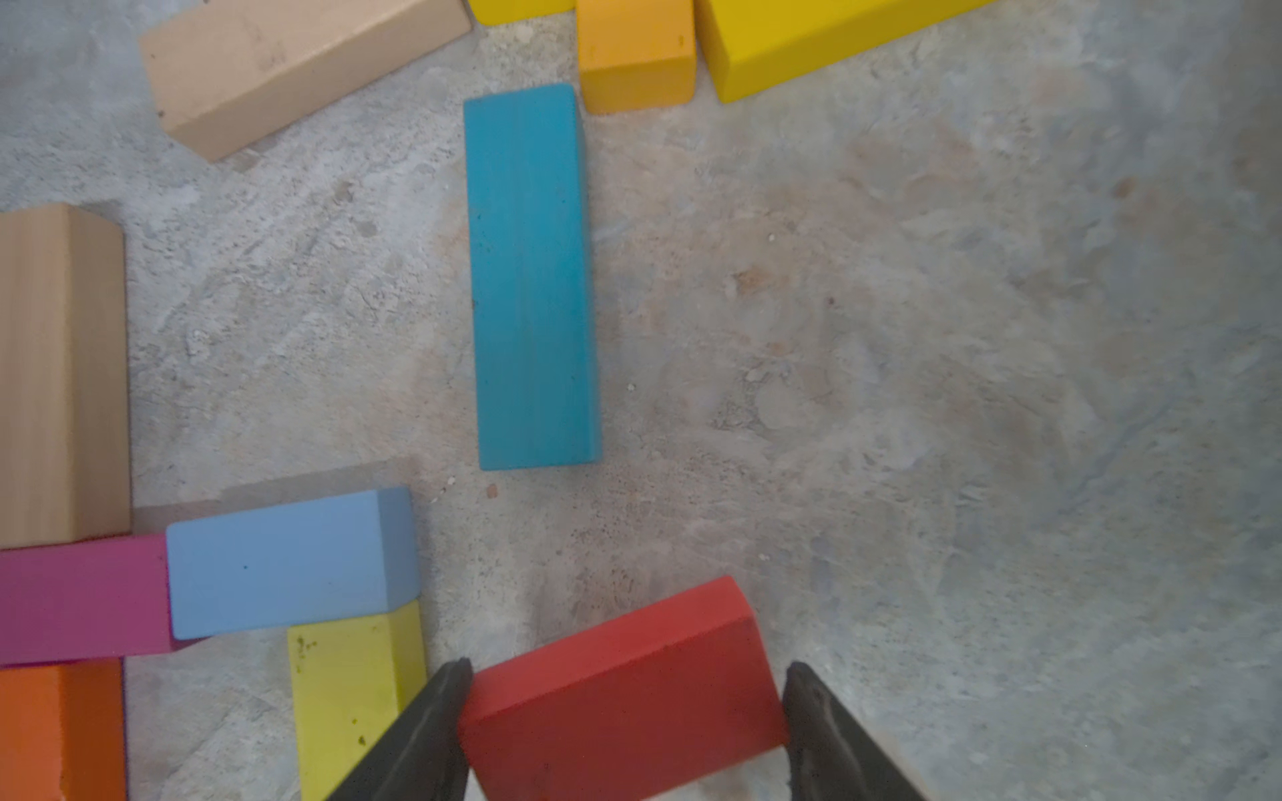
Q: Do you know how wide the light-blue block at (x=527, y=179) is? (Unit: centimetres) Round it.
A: Approx. 3 centimetres
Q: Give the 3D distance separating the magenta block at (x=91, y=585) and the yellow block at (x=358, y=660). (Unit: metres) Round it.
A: Approx. 0.08 metres
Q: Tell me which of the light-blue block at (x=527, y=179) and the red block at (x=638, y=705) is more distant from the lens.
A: The light-blue block
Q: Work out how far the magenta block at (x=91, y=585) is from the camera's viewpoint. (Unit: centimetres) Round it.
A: Approx. 12 centimetres
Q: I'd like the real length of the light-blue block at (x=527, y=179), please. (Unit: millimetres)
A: Approx. 88 millimetres
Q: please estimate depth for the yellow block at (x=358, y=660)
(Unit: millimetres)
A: Approx. 112 millimetres
